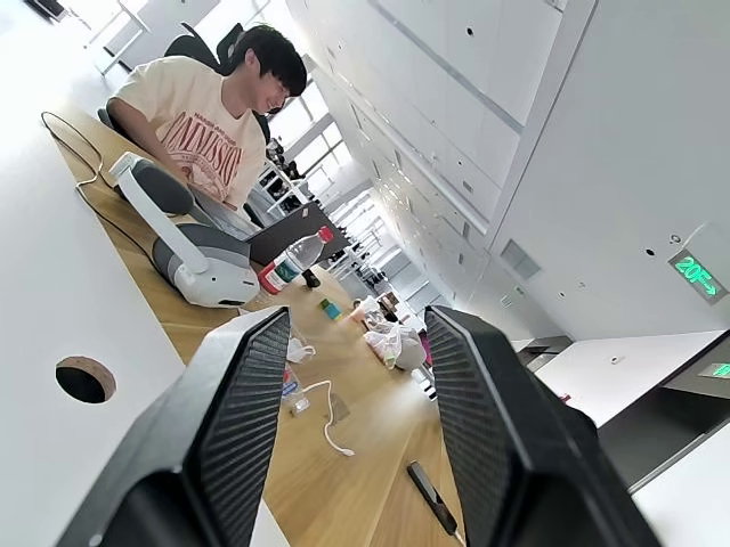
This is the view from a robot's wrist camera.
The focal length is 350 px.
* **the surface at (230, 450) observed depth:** 6 centimeters.
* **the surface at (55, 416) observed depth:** 25 centimeters.
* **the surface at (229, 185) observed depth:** 113 centimeters.
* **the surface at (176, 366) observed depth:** 40 centimeters.
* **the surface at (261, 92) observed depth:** 100 centimeters.
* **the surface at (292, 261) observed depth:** 76 centimeters.
